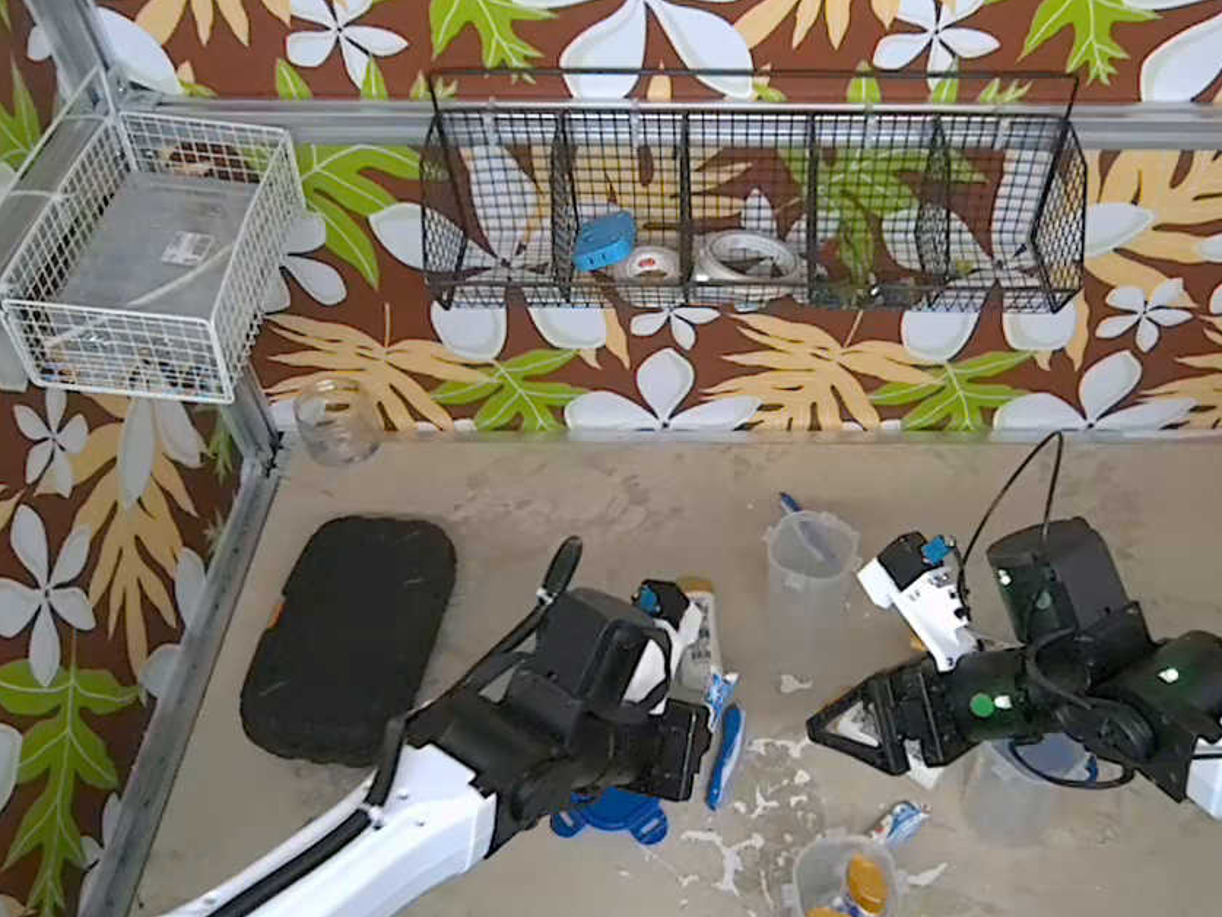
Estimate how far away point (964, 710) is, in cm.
67.9
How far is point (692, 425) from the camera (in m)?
1.270
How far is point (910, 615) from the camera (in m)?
0.705
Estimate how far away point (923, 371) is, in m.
1.206
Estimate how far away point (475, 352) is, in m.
1.188
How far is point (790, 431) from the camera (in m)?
1.277
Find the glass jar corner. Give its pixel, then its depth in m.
(340, 419), 1.240 m
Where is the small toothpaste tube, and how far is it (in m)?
(904, 819), 0.931 m
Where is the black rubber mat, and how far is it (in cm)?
(342, 660), 96.4 cm
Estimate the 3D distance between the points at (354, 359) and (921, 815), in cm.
77.2
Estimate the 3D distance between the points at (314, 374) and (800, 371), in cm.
54.7
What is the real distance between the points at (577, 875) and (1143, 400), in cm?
82.6
